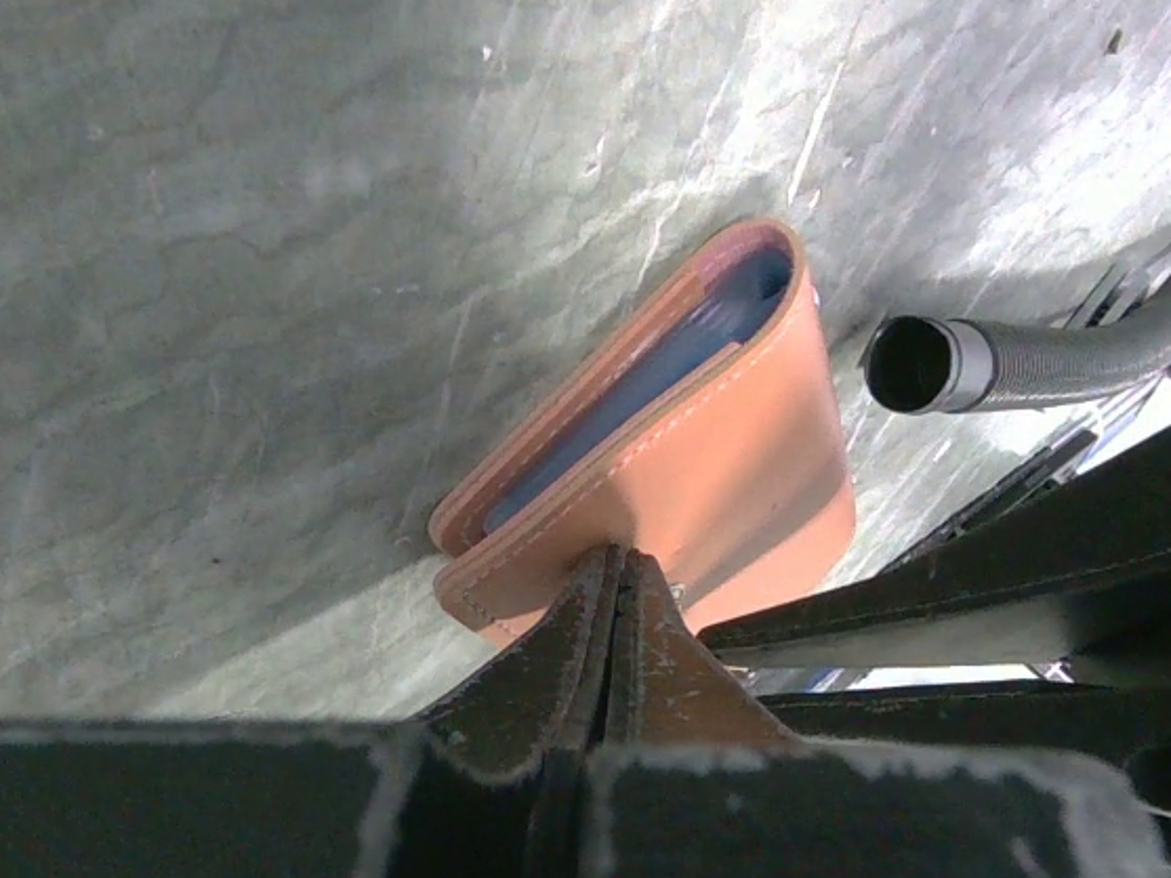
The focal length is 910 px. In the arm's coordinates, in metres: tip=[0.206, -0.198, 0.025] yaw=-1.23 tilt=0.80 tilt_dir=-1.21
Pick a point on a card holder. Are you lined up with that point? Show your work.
Card holder: pixel (701, 456)
Where the gripper would land if it went straight down: (545, 499)
Error right in the picture ≈ 0.018 m
Error up in the picture ≈ 0.012 m
Picture right, in the arm's axes = (cos(yaw), sin(yaw)) = (cos(-1.23), sin(-1.23)) = (0.334, -0.942)
Picture up, in the arm's axes = (-sin(yaw), cos(yaw)) = (0.942, 0.334)
Move = error right × picture right + error up × picture up = 0.018 × (0.334, -0.942) + 0.012 × (0.942, 0.334) = (0.017, -0.013) m
Goal = tip + move = (0.206, -0.198) + (0.017, -0.013) = (0.223, -0.211) m
Distance to move = √(0.017² + (-0.013)²) = 0.021 m
Lined up (within 0.02 m)? 0.021 ≥ 0.02, so no
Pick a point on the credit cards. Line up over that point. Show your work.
Credit cards: pixel (638, 387)
Where the gripper would land if it went straight down: (545, 499)
Error right in the picture ≈ 0.014 m
Error up in the picture ≈ 0.024 m
Picture right, in the arm's axes = (cos(yaw), sin(yaw)) = (cos(-1.23), sin(-1.23)) = (0.334, -0.942)
Picture up, in the arm's axes = (-sin(yaw), cos(yaw)) = (0.942, 0.334)
Move = error right × picture right + error up × picture up = 0.014 × (0.334, -0.942) + 0.024 × (0.942, 0.334) = (0.027, -0.005) m
Goal = tip + move = (0.206, -0.198) + (0.027, -0.005) = (0.233, -0.203) m
Distance to move = √(0.027² + (-0.005)²) = 0.027 m
Lined up to begin with (within 0.02 m)? 0.027 ≥ 0.02, so no
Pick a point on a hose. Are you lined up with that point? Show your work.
Hose: pixel (1079, 343)
Where the gripper would land if it went straight down: (545, 499)
Error right in the picture ≈ 0.189 m
Error up in the picture ≈ -0.068 m, ignoring height (the point only appears above the landing spot because of the viewpoint)
Picture right, in the arm's axes = (cos(yaw), sin(yaw)) = (cos(-1.23), sin(-1.23)) = (0.334, -0.942)
Picture up, in the arm's axes = (-sin(yaw), cos(yaw)) = (0.942, 0.334)
Move = error right × picture right + error up × picture up = 0.189 × (0.334, -0.942) + (-0.068) × (0.942, 0.334) = (-0.001, -0.201) m
Goal = tip + move = (0.206, -0.198) + (-0.001, -0.201) = (0.205, -0.399) m
Distance to move = √((-0.001)² + (-0.201)²) = 0.201 m
Lined up (within 0.02 m)? 0.201 ≥ 0.02, so no
